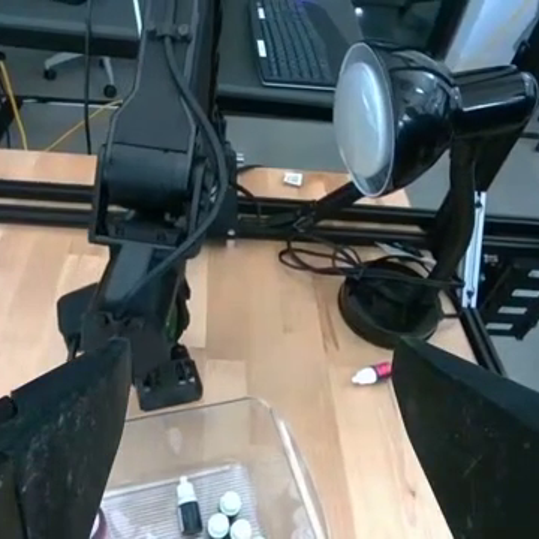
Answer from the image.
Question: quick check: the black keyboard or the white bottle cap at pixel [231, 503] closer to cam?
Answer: The white bottle cap

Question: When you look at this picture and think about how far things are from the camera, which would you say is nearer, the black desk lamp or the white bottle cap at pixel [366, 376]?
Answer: The black desk lamp

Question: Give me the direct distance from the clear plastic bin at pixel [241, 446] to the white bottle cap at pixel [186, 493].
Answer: 7.4 cm

